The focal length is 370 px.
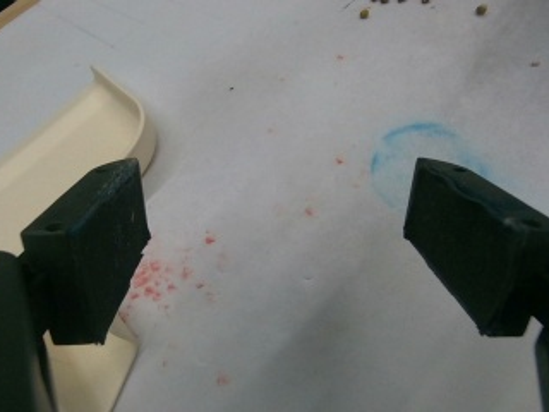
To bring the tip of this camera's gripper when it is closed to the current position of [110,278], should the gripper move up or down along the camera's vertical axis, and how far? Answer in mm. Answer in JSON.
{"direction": "down", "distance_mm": 21}

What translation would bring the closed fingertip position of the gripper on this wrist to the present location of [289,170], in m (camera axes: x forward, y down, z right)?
(0.069, -0.012, 0.007)

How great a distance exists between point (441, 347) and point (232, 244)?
0.290 feet

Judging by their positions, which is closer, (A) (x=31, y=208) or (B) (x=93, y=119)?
(A) (x=31, y=208)

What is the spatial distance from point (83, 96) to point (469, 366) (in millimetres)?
254

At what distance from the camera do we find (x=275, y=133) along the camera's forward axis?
0.628 feet

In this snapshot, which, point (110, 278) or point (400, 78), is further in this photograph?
point (400, 78)

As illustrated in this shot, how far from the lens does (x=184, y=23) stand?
0.266 meters

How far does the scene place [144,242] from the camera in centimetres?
10.8

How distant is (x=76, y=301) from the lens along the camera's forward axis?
0.240 ft

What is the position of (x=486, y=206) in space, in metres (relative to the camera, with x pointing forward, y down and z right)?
(0.081, 0.000, 0.045)

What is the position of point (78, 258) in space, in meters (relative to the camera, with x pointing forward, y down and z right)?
(0.071, 0.010, -0.039)

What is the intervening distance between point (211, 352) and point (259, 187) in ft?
0.247

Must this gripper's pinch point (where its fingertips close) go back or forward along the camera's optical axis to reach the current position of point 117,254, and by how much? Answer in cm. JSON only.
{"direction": "back", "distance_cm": 2.0}

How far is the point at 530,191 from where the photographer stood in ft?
0.482

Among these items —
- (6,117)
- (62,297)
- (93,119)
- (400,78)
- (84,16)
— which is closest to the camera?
(62,297)

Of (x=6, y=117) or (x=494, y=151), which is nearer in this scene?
(x=494, y=151)

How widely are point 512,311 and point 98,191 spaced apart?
95mm

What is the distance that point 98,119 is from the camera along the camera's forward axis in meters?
0.228

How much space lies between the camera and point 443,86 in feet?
0.598

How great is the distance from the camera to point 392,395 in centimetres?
12.2

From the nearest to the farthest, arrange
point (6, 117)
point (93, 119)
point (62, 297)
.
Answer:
1. point (62, 297)
2. point (93, 119)
3. point (6, 117)

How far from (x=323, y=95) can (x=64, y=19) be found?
263 mm

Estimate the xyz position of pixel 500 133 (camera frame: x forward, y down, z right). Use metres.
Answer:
(0.163, -0.031, 0.096)

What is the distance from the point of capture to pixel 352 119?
0.605 feet

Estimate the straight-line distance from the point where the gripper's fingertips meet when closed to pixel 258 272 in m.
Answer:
0.057

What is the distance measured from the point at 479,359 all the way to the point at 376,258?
4.6 cm
